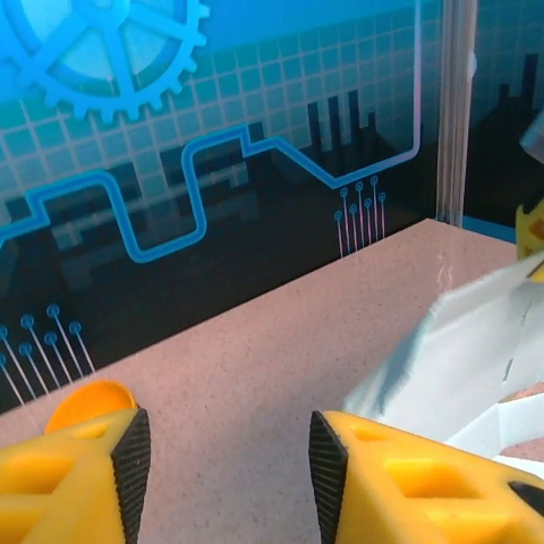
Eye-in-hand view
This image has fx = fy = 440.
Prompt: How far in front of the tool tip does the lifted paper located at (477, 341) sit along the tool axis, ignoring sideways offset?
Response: Still 5.7 in.

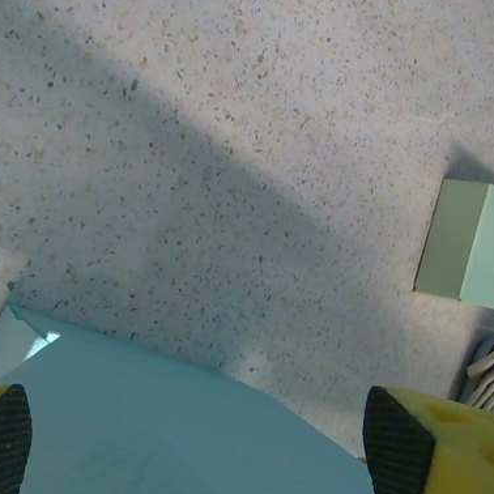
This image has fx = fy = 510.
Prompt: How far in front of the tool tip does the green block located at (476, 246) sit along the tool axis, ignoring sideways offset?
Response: Still 12.2 in.

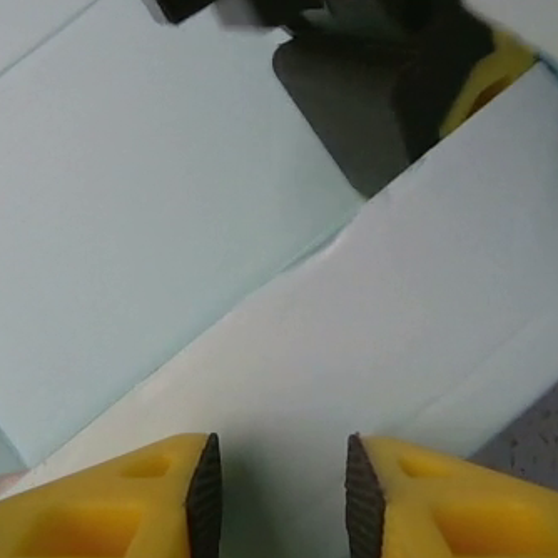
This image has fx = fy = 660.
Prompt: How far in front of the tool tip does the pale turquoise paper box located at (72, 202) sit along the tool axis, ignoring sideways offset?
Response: Still 4.7 in.

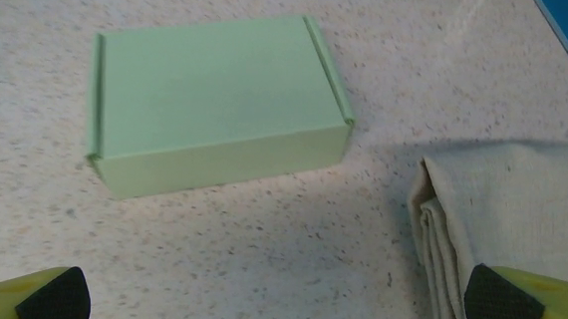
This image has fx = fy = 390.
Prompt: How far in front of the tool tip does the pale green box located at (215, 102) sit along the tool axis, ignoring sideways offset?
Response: Still 6.0 in.

